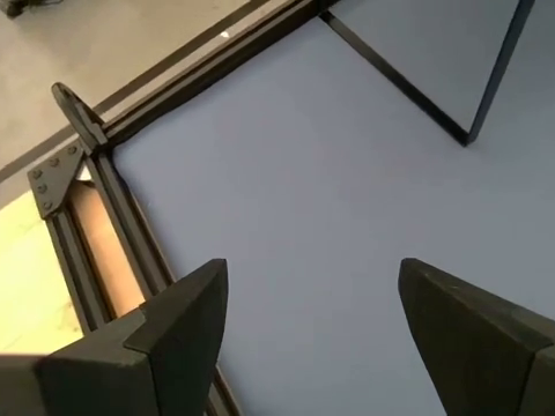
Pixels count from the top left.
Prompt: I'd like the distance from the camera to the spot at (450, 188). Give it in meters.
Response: 0.280m

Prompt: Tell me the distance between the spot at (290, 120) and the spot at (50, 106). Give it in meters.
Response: 1.834m

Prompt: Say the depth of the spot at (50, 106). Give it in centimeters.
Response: 176.1cm

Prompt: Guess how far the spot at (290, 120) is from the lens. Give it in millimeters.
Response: 338mm

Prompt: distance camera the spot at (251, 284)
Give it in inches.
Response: 11.3in

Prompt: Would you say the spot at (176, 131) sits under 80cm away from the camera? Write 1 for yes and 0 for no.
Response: 1

